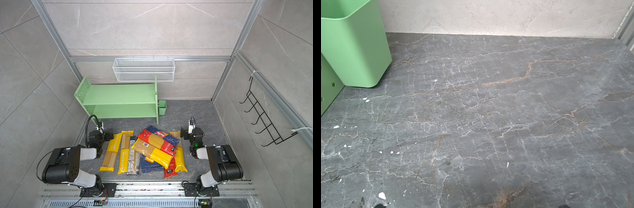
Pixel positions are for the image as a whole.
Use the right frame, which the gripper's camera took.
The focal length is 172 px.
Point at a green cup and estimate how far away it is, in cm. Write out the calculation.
Pixel: (346, 38)
Edge pixels: (323, 55), (380, 15)
Apparent span = √((380 − 323)² + (55 − 15)²) = 70 px
True span ≈ 9.3 cm
Distance = focal length × true span / apparent span = 172 × 9.3 / 70 = 22.9 cm
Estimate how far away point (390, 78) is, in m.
0.292
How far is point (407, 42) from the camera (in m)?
0.369
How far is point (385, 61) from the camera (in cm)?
28.8
